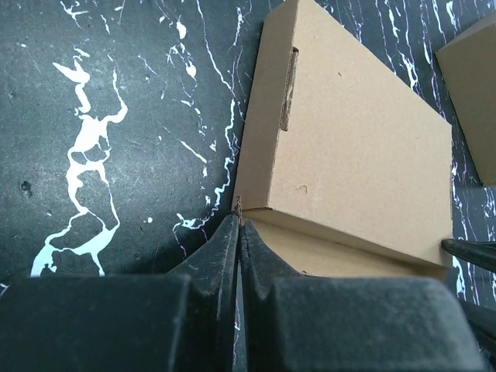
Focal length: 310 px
How much more forward travel do the fingers need to be level with the box at [466, 60]? Use centimeters. Digits only.
Answer: 25.3
Compute the lateral displacement of the box at [466, 60] from the center of the fingertips. Use centimeters. Digits only. Use signs: + is left.
Answer: -25.6
